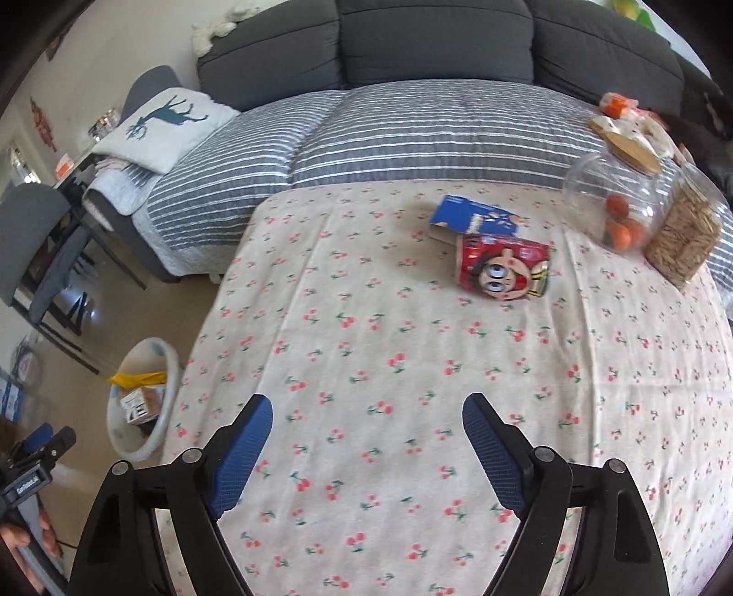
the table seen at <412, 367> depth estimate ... 228 millimeters.
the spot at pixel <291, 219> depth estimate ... 365 millimeters.
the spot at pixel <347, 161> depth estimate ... 389 millimeters.
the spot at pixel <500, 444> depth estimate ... 76 millimeters.
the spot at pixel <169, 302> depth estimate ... 840 millimeters.
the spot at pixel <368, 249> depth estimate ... 305 millimeters.
